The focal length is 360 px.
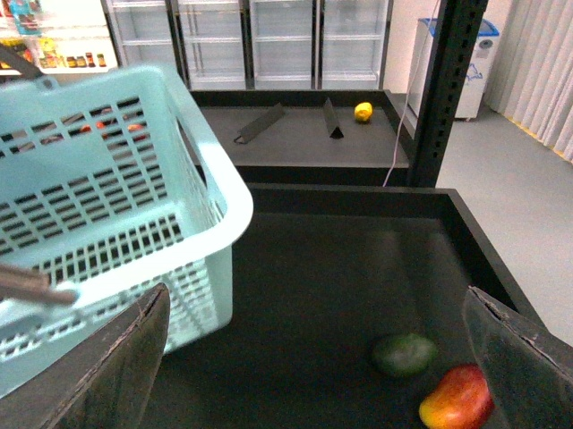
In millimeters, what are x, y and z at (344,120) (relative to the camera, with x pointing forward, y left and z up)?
(1449, -235, 402)

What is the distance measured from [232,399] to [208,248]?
0.363 metres

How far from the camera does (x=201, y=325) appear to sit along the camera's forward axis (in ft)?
1.101

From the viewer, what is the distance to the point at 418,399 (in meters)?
0.489

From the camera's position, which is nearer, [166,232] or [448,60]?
[166,232]

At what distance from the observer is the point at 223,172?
0.863ft

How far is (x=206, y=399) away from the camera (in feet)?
1.620

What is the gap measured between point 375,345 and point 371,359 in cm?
2.6

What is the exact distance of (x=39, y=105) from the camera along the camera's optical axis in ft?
1.167

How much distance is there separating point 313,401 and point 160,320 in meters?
0.462

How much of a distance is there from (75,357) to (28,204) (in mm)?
414

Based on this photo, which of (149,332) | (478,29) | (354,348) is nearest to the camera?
(149,332)

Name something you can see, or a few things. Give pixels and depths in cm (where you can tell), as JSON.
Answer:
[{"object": "tabletop", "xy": [314, 259]}, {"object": "basket", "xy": [207, 171], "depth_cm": 27.5}]

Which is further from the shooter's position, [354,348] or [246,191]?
[354,348]

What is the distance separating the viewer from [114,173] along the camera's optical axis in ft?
1.378

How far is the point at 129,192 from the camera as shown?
0.442 metres

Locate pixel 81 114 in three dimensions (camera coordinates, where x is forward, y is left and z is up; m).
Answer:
(0.373, 0.217, 0.110)

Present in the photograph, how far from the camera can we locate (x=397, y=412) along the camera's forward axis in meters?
0.474
